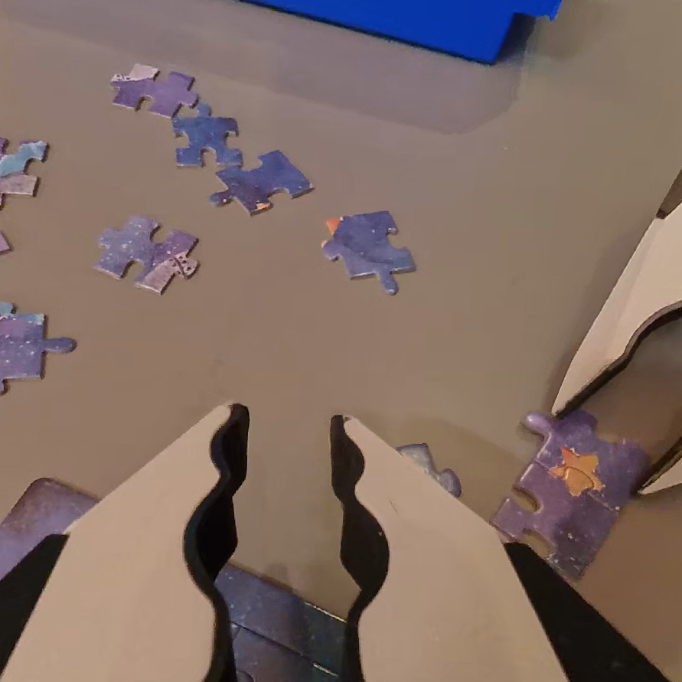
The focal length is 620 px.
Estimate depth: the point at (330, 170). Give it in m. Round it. The camera is 0.29 m from the point at (330, 170).
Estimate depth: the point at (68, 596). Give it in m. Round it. The camera is 0.08 m from the point at (68, 596).
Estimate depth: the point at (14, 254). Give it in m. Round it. The camera is 0.23 m from the point at (14, 254).
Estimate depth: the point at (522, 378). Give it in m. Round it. The camera is 0.23 m from the point at (522, 378).
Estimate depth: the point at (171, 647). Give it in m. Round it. The camera is 0.07 m from the point at (171, 647).
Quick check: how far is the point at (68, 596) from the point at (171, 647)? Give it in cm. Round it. About 2 cm, straight-line.
